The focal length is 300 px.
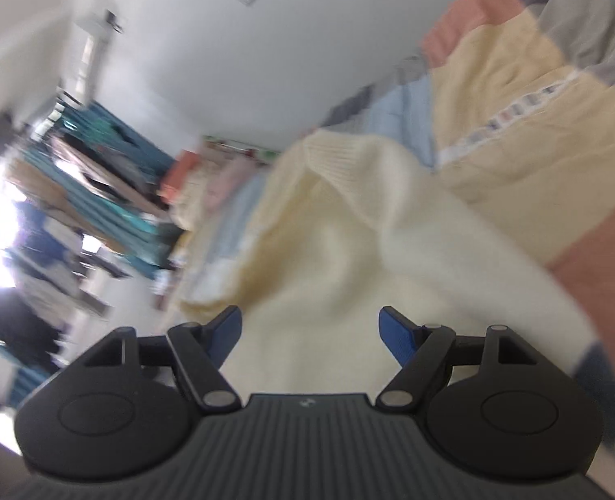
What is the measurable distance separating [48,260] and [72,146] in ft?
2.29

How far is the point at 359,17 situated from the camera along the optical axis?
111.0cm

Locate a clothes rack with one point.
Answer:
(81, 183)

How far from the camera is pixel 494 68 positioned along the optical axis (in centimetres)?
28.3

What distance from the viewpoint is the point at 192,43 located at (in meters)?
1.39

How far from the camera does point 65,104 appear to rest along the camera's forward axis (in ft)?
5.24

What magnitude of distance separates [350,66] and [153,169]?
1574 mm

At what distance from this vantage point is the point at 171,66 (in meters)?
1.55

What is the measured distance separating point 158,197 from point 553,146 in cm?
210.7

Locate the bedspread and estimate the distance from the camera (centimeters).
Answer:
[528,143], 20.9 centimeters

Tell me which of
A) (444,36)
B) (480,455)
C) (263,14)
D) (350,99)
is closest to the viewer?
(480,455)

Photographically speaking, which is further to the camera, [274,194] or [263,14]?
[263,14]

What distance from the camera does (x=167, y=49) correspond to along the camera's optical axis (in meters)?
1.44

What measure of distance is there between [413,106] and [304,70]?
1.28m

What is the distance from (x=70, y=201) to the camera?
1.32 meters

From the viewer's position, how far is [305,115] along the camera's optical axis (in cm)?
168.5

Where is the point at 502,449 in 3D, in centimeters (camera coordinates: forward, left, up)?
(3.8, -3.5, -3.7)

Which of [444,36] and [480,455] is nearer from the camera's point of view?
[480,455]

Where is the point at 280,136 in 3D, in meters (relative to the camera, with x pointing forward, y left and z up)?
(1.858, 0.172, 0.724)
